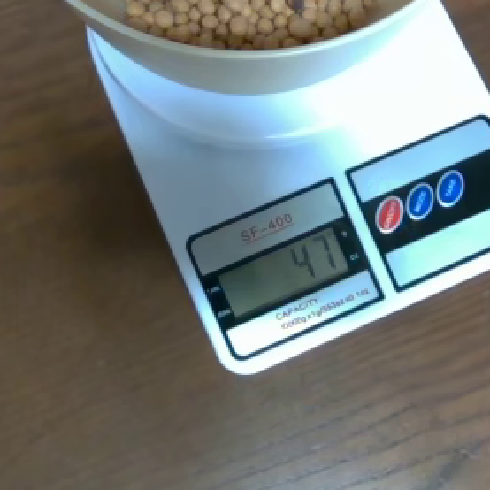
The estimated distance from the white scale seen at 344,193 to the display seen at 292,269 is 4 cm.
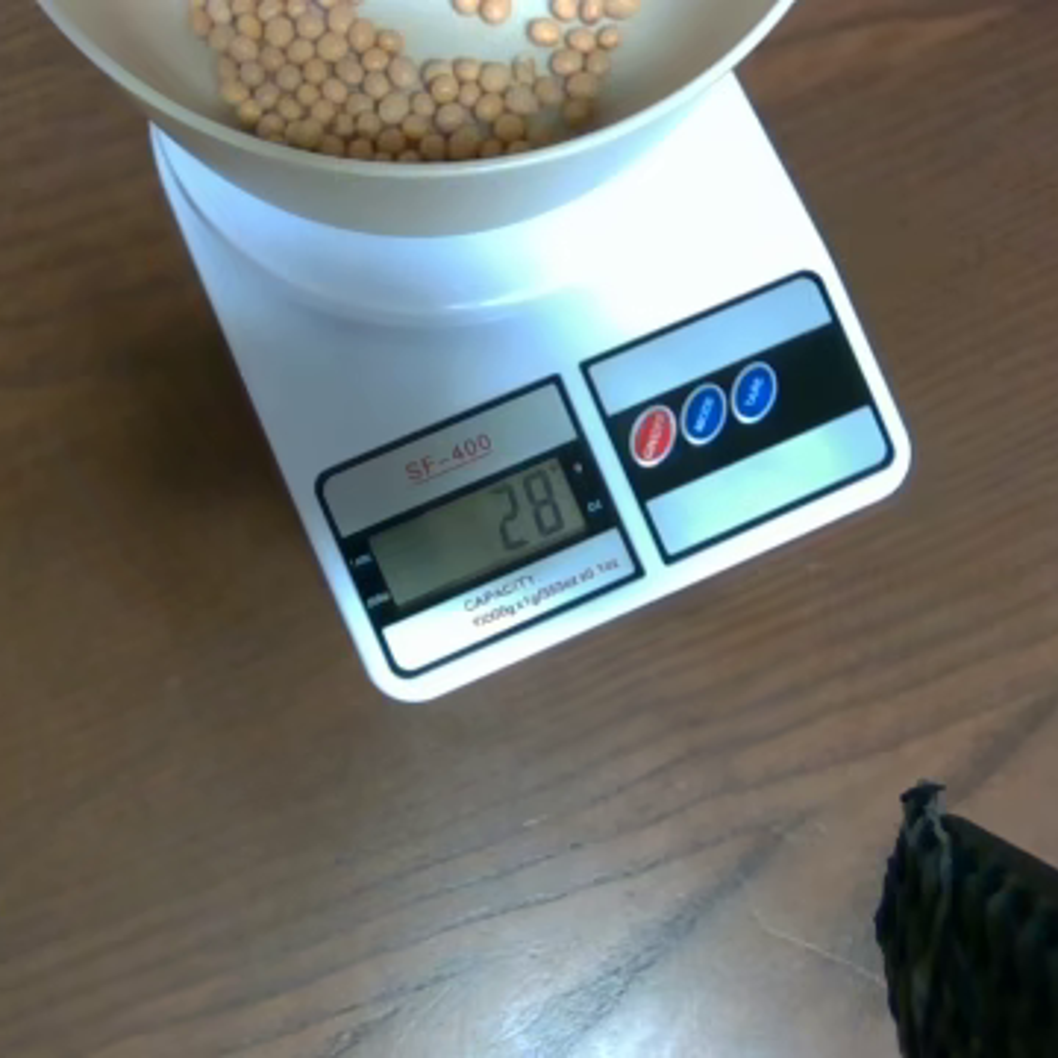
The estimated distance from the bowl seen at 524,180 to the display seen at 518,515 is 9 cm.
